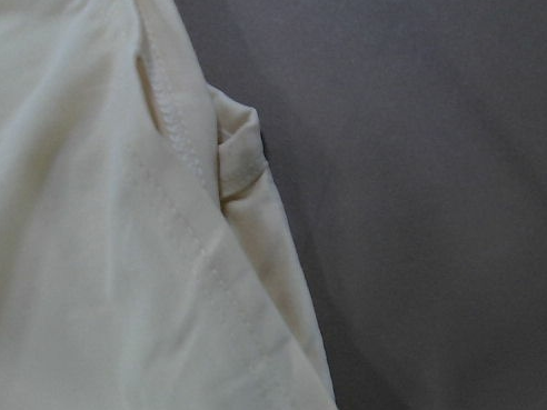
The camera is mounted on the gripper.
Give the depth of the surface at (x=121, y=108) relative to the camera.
About 19.6 centimeters

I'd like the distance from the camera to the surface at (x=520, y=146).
About 17.2 centimeters

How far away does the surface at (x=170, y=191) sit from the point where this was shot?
About 18.6 centimeters

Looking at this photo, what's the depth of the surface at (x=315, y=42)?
About 18.9 centimeters

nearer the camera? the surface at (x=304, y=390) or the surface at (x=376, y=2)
The surface at (x=304, y=390)

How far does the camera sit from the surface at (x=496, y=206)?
About 17.1 centimeters

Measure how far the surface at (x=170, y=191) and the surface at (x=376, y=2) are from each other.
About 10.0 centimeters

